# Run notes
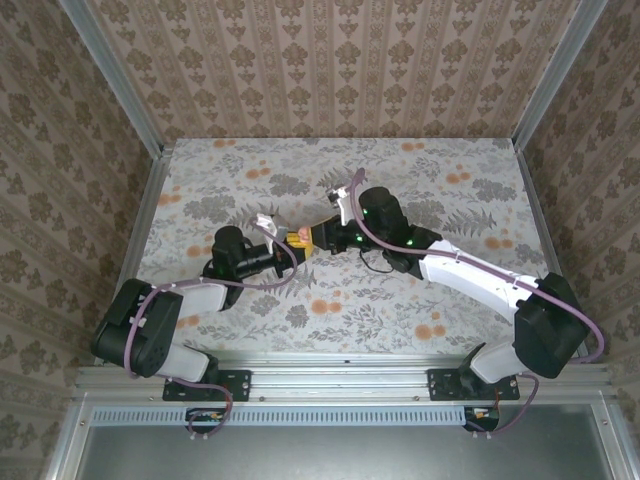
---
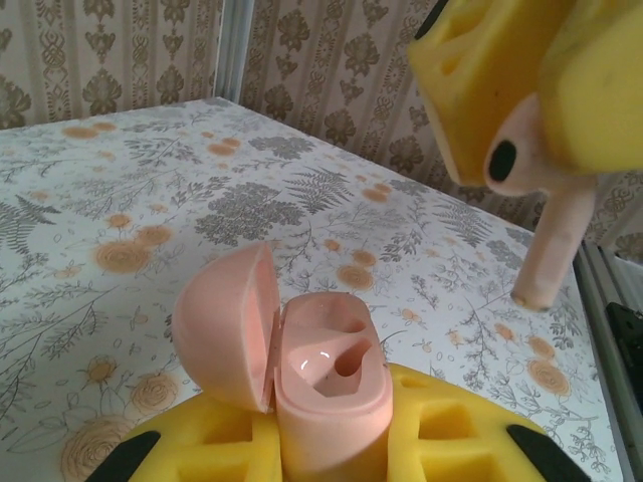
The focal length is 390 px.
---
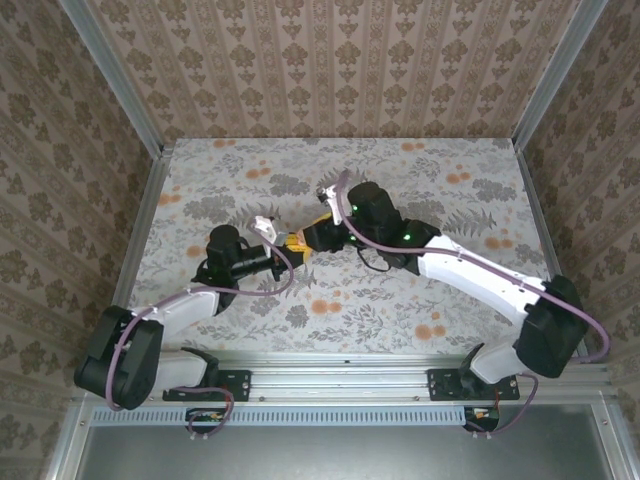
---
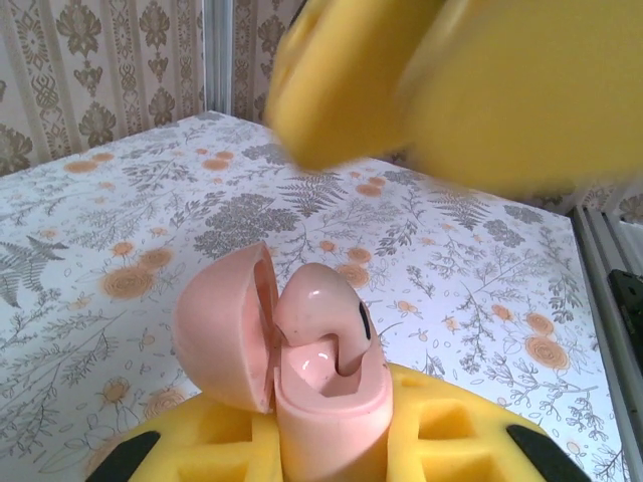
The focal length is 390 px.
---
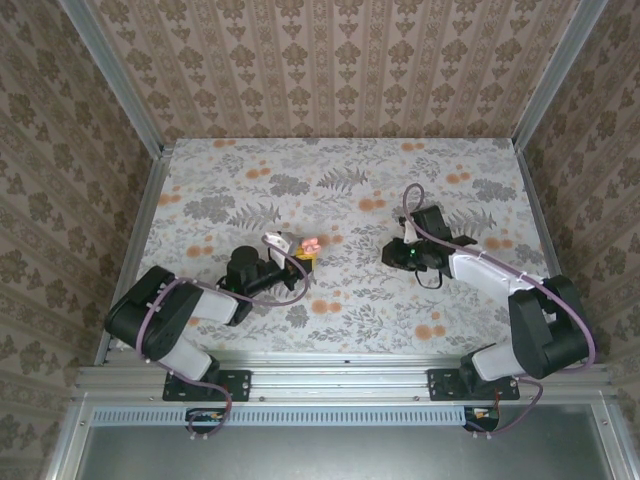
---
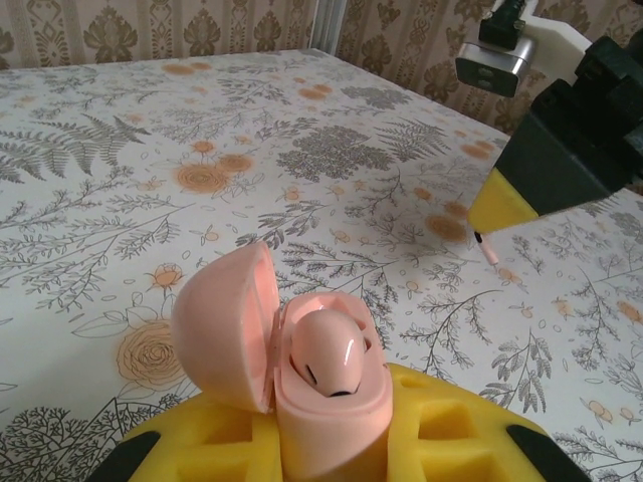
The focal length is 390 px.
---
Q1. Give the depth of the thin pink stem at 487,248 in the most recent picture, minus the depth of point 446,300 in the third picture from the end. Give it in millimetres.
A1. -156 mm

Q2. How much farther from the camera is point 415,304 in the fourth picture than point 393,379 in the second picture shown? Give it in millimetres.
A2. 322 mm

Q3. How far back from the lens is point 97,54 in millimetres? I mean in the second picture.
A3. 546 mm

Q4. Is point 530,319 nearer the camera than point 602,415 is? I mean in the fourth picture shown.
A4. no

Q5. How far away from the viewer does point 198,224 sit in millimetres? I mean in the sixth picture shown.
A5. 286 mm

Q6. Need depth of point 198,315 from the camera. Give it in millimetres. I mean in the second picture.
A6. 62 mm

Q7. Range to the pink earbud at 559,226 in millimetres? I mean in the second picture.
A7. 58 mm

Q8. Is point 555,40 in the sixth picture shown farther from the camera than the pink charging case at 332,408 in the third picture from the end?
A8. yes

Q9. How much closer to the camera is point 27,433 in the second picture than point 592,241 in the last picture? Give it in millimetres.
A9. 193 mm

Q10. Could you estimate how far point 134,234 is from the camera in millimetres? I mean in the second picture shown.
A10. 369 mm

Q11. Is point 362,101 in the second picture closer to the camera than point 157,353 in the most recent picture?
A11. no

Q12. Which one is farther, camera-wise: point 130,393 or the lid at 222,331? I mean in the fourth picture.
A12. point 130,393

